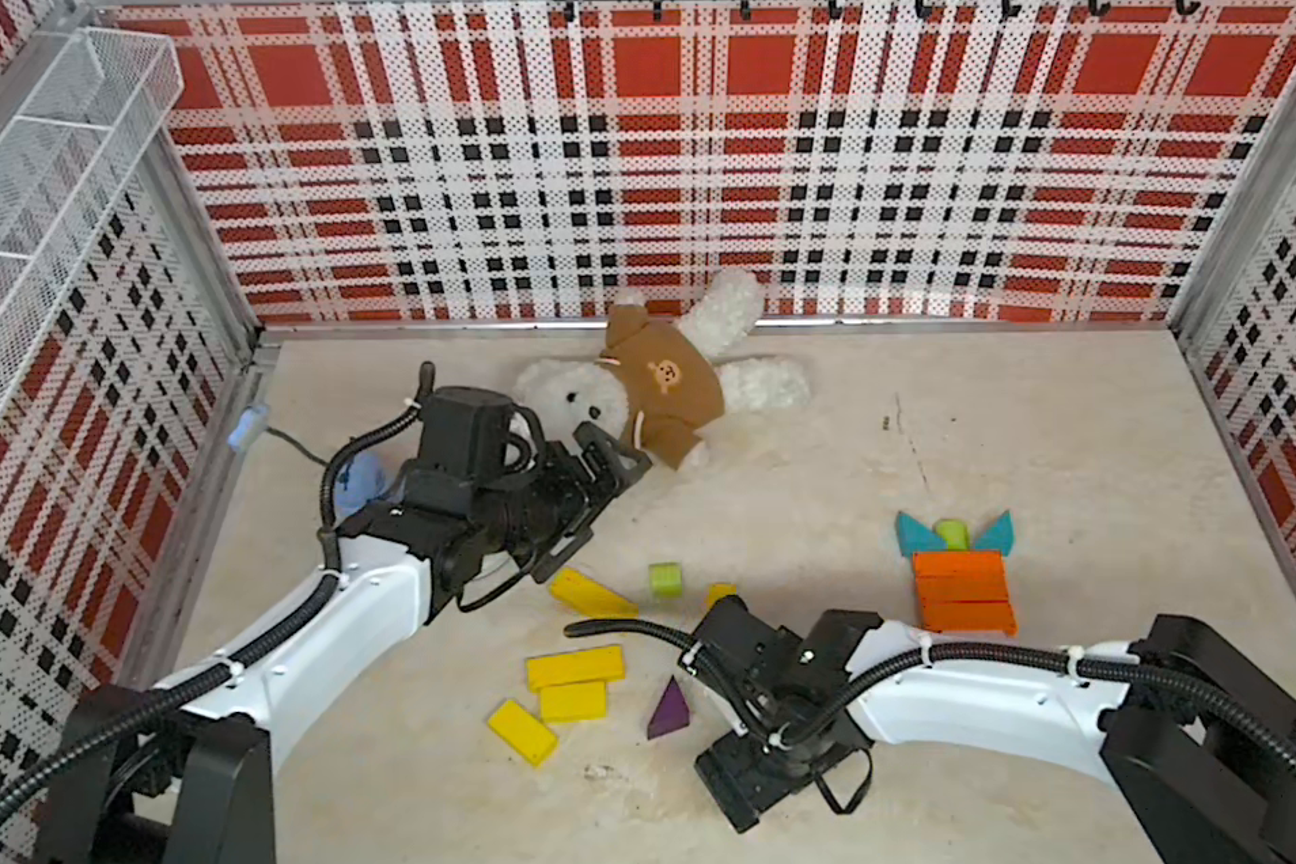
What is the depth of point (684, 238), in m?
1.20
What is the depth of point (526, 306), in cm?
128.0
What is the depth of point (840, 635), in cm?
64.8
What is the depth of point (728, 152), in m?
1.10
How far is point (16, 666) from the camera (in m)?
0.85
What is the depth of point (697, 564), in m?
1.03
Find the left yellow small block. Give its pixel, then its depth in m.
(525, 732), 0.906 m
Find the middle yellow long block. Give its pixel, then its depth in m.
(588, 666), 0.950 m
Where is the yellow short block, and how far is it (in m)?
(561, 703), 0.915 m
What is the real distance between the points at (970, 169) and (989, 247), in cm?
12.6
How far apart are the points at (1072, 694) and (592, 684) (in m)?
0.51
